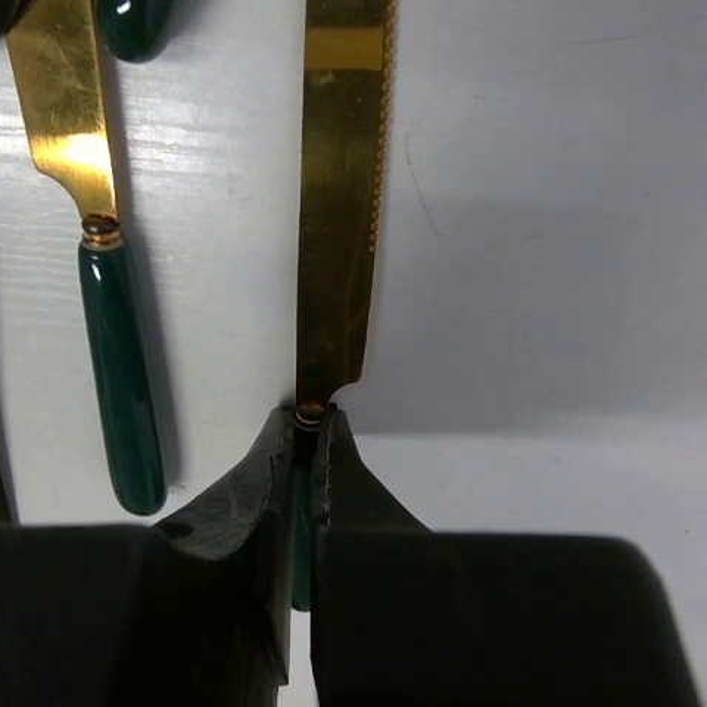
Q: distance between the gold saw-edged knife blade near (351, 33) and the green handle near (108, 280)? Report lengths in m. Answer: around 0.067m
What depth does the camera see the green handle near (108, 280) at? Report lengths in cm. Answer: around 11.9cm
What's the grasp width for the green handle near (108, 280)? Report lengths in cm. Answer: around 1.2cm
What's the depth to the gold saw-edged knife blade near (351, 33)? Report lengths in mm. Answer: around 97mm
